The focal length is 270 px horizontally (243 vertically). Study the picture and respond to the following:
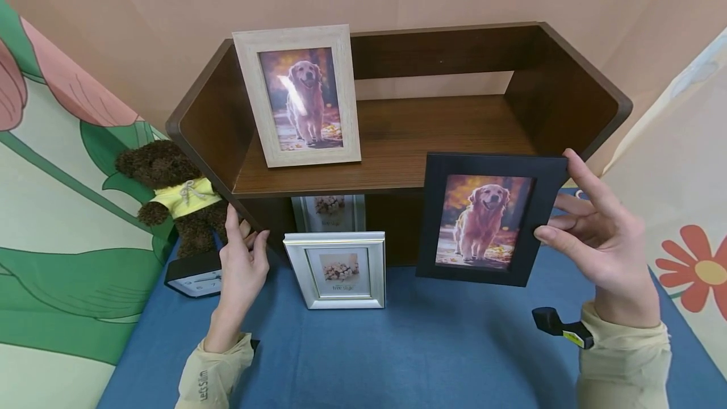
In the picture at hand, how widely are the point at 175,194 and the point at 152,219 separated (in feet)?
0.227

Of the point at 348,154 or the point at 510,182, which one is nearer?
the point at 510,182

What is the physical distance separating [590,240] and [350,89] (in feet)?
1.004

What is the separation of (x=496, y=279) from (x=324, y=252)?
9.86 inches

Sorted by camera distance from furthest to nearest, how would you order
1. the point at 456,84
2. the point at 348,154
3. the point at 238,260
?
the point at 456,84, the point at 238,260, the point at 348,154

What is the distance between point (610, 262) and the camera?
0.237 m

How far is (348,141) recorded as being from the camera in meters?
0.324

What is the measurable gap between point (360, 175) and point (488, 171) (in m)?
0.149

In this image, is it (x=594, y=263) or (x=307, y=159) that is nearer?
(x=594, y=263)

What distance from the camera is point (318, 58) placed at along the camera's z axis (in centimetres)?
28.8

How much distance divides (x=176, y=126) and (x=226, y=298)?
251mm

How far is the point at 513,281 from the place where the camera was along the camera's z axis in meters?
0.293

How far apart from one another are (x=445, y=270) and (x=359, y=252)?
15.9 centimetres

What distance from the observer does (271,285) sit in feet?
1.823

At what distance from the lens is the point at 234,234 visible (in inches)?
14.20

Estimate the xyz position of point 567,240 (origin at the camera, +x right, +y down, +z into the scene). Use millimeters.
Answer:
(182, 36, 245)

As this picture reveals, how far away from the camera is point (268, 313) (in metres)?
0.526

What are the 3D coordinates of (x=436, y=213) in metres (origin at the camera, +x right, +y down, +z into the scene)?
(0.067, 0.009, 0.266)

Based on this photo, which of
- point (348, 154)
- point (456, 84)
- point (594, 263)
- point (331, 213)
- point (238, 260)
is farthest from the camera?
point (331, 213)

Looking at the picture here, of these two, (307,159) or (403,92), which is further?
(403,92)

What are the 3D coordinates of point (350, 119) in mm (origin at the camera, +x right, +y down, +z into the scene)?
(-21, -109, 312)

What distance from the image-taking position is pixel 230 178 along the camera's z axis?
328mm

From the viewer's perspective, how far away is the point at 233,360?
350mm
